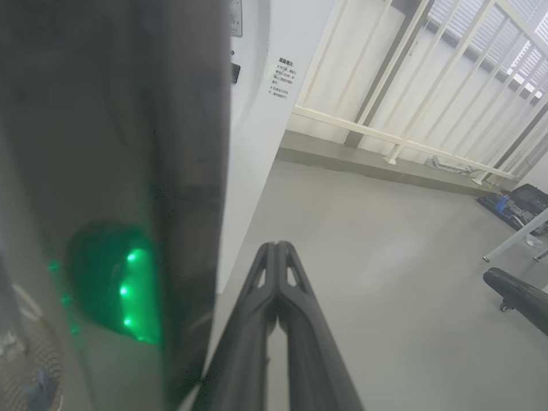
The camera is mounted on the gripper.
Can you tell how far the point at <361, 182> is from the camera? 1.54 m
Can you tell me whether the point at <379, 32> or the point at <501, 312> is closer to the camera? the point at <501, 312>
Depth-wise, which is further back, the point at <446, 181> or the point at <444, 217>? the point at <446, 181>
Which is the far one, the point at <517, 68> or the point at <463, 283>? the point at <517, 68>
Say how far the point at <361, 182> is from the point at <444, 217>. 0.53 m
